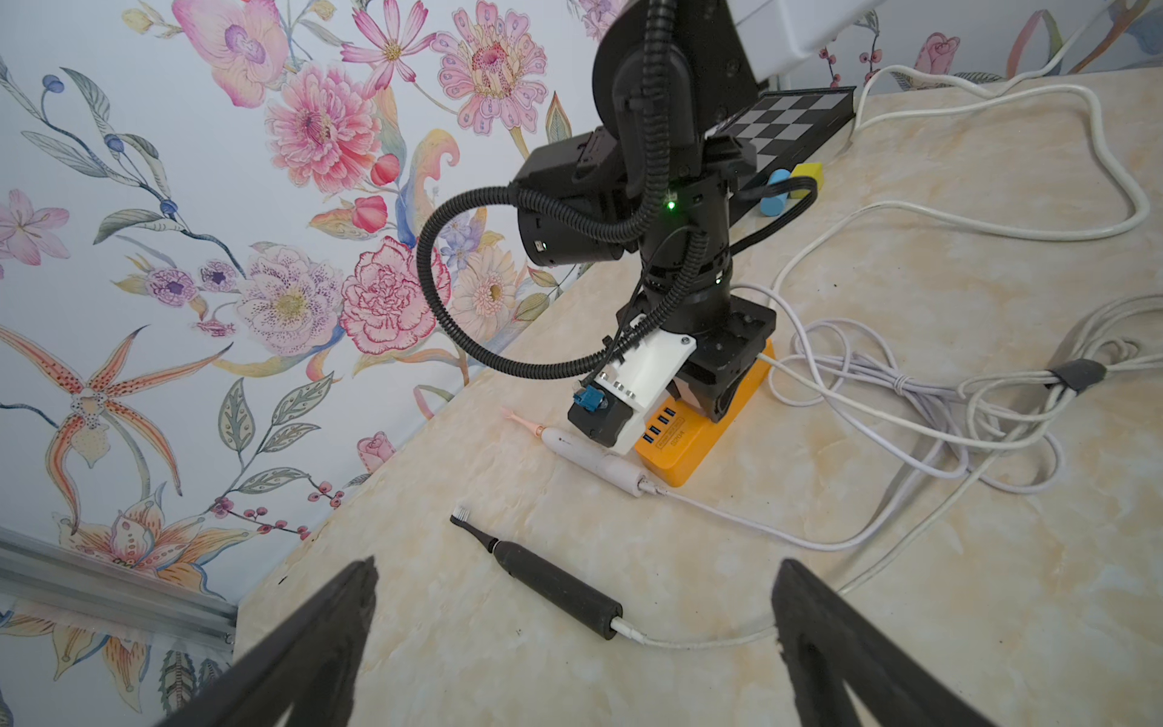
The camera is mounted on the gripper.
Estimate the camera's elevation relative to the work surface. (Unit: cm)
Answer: 33.3 cm
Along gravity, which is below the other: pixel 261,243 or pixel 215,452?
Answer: Pixel 215,452
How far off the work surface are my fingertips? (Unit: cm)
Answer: 24.1 cm
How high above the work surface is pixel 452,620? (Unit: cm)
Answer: 0.0 cm
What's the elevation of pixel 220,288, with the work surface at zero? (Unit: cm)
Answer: 26.9 cm
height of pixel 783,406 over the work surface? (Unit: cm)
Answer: 0.0 cm
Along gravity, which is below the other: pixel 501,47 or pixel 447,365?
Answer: Pixel 447,365
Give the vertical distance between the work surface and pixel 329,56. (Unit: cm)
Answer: 37.1 cm
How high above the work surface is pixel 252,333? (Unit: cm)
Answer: 21.7 cm
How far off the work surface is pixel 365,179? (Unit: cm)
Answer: 26.7 cm
